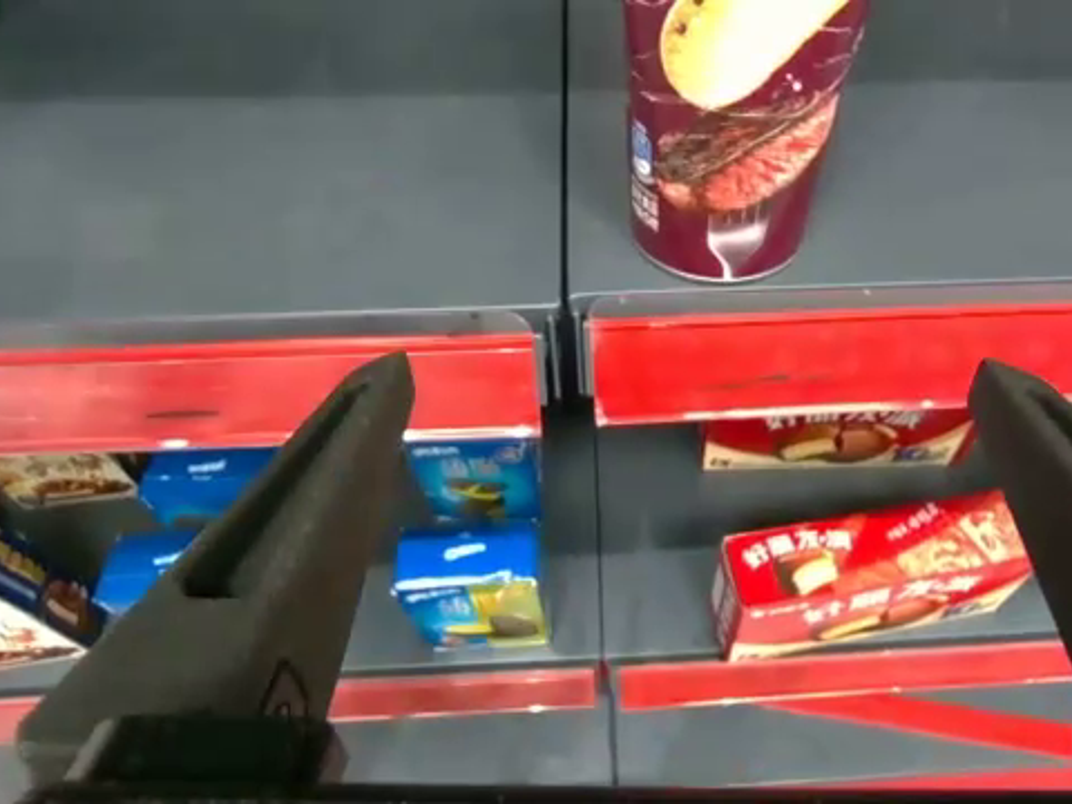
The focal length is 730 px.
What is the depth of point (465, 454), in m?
0.54
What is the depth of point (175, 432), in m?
0.26
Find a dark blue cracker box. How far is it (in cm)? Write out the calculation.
Position in the image: (465, 570)
Opposite edges: (394, 592), (536, 583)
Size in the image = sqrt((536 - 394)^2 + (592 - 583)^2) = 142 px
Real size: about 9.1 cm
Distance from the camera = focal length * real size / size in the image = 730 * 9.1 / 142 = 46.8 cm
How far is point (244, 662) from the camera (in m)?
0.07
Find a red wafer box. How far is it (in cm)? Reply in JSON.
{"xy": [822, 581], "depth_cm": 49.0}
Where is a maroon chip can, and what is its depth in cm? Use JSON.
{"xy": [740, 63], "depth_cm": 19.2}
